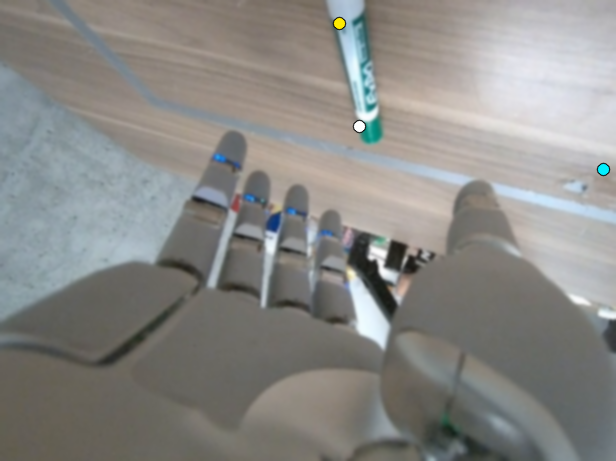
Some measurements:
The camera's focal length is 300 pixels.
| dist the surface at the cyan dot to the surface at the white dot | 0.17 m |
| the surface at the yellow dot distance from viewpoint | 0.15 m |
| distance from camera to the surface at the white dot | 0.22 m |
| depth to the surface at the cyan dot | 0.18 m |
